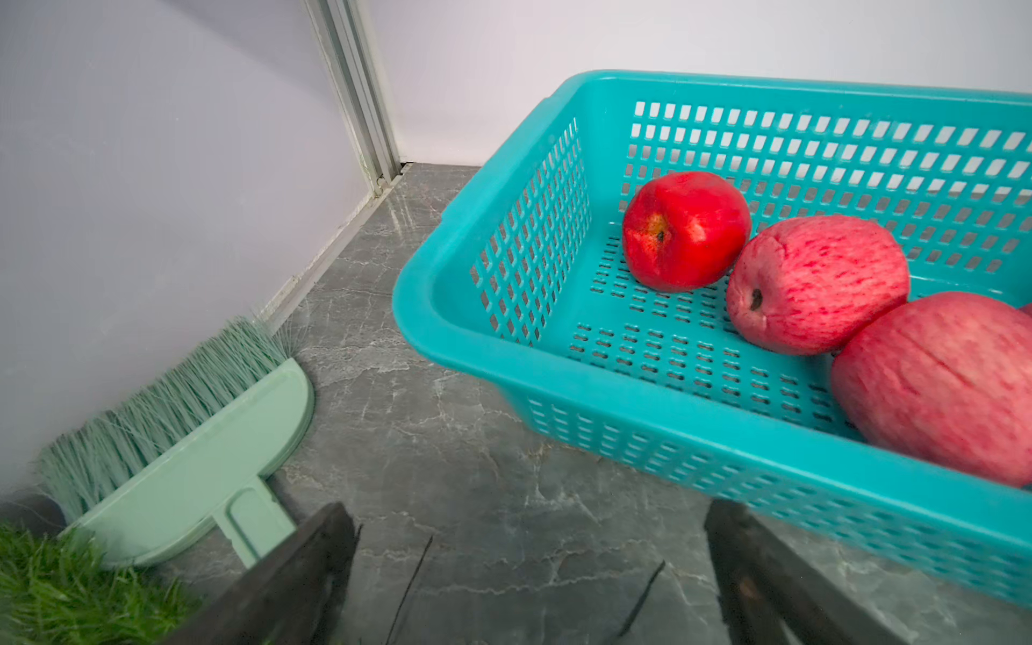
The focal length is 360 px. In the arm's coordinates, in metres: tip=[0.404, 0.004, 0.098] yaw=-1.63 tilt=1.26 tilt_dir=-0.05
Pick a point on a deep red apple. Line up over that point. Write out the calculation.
Deep red apple: at (686, 218)
Spot straight below the gripper: (527, 595)
Offset right in the picture ≈ 0.100 m
Offset up in the picture ≈ 0.161 m
Picture right, in the arm's axes = (cos(yaw), sin(yaw)) = (cos(-1.63), sin(-1.63)) = (-0.059, -0.998)
Picture up, in the arm's axes = (-sin(yaw), cos(yaw)) = (0.998, -0.059)
Move = offset right * picture right + offset up * picture up = 0.100 * (-0.059, -0.998) + 0.161 * (0.998, -0.059) = (0.155, -0.109) m
Target = tip + move = (0.404, 0.004) + (0.155, -0.109) = (0.559, -0.105) m
Distance to move = sqrt(0.155^2 + (-0.109)^2) = 0.189 m
Lined up before moving (within 0.02 m)? 0.189 >= 0.02, so no
